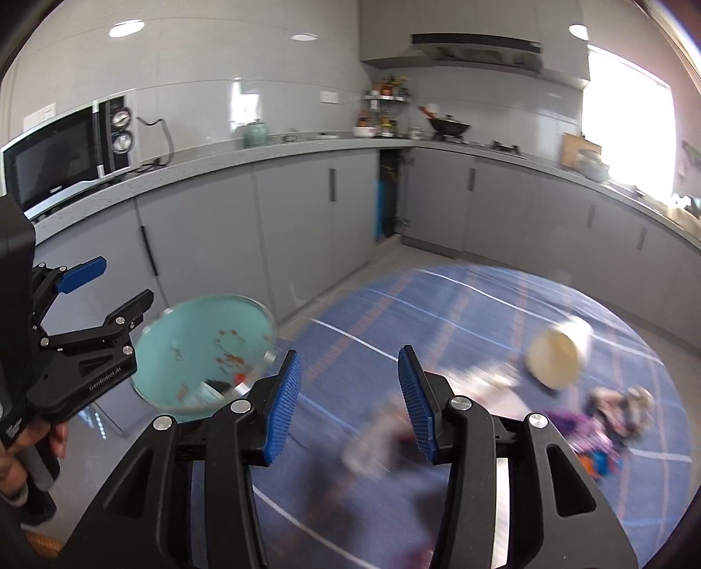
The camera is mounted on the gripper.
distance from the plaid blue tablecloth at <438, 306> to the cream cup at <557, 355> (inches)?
6.8 inches or so.
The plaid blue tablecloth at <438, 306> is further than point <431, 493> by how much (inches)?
The plaid blue tablecloth at <438, 306> sits 7.7 inches further back.
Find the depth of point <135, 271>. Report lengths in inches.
22.1 inches.
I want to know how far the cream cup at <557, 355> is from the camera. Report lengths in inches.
Approximately 8.4 inches.
